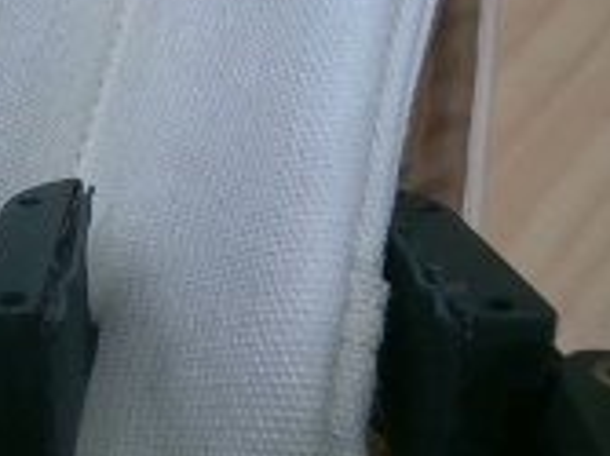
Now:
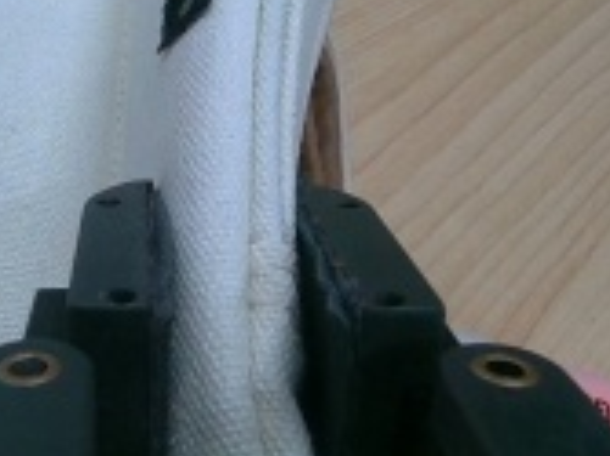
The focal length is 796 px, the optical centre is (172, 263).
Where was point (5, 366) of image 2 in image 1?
on the gripper
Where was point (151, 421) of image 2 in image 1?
on the gripper
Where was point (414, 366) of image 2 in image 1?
on the gripper
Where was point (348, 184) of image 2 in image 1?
[558, 97]
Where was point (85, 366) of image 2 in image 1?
on the gripper
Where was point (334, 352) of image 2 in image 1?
on the gripper
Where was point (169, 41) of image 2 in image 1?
out of view
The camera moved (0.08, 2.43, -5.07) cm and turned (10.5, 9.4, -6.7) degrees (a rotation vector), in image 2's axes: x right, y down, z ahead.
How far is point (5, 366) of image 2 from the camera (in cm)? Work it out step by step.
In image 1: it moves with the camera, so can't triangulate
Depth by eye: about 7.6 cm
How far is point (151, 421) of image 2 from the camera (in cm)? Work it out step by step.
In image 1: it moves with the camera, so can't triangulate
Depth by eye: about 8.4 cm
